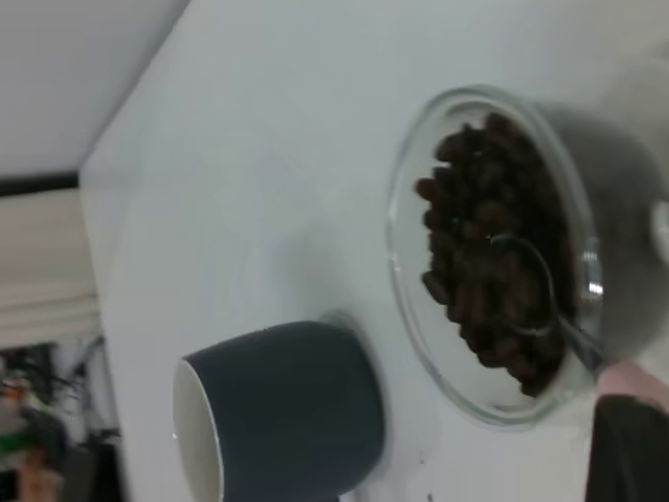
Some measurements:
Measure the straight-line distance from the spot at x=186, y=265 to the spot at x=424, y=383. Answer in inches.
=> around 13.3 in
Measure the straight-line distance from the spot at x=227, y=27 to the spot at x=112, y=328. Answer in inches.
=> around 19.9 in
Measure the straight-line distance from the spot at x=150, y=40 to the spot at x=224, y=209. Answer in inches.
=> around 6.2 in
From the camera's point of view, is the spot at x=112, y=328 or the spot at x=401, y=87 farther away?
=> the spot at x=112, y=328
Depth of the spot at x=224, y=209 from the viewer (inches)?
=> around 23.6 in
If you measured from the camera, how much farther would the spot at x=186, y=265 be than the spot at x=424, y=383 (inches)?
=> around 11.5 in
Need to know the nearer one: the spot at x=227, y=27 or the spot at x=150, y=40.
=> the spot at x=227, y=27
